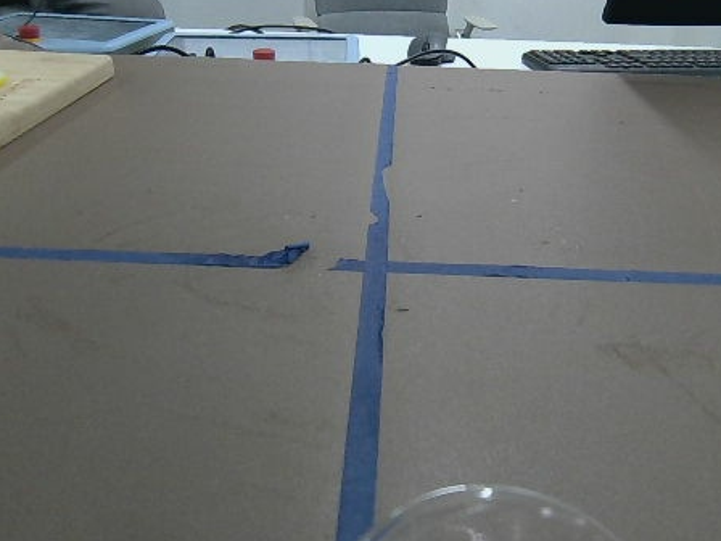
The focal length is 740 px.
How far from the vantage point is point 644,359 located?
11.00 inches

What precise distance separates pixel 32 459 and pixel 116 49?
0.948 metres

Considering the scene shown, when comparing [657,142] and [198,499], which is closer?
[198,499]

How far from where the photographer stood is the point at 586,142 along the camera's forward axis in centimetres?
50.6

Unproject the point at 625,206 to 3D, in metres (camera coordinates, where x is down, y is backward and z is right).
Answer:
(-0.035, -0.408, 0.147)

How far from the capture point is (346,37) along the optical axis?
3.768 feet

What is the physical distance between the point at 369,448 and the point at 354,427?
0.011 m

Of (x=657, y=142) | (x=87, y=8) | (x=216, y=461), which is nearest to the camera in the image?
(x=216, y=461)

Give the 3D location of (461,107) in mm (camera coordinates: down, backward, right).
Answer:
(-127, -575, 78)

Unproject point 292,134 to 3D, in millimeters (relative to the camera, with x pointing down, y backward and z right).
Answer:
(-92, -505, -46)

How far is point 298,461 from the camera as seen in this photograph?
0.751 ft

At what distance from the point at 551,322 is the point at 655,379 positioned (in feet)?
0.158

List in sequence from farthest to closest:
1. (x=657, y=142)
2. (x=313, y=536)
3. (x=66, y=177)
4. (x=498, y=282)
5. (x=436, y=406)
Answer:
(x=657, y=142), (x=66, y=177), (x=498, y=282), (x=436, y=406), (x=313, y=536)

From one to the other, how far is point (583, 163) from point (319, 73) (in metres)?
0.282

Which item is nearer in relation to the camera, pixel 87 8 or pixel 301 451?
pixel 301 451

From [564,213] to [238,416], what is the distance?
22.8 cm

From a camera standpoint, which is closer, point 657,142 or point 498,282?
point 498,282

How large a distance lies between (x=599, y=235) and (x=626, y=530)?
0.198 metres

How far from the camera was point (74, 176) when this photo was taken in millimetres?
430

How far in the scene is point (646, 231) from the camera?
0.381 meters

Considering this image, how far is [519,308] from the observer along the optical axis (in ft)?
1.017

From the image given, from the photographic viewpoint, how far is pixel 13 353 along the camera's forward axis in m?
0.276

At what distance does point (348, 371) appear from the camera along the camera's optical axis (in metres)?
0.269
